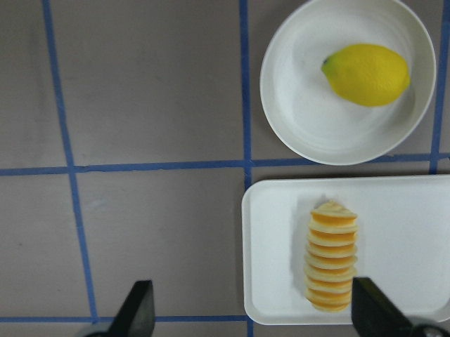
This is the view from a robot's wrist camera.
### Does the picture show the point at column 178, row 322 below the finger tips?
yes

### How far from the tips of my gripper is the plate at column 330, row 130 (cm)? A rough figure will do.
26cm

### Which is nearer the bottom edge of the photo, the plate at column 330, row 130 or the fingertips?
the fingertips

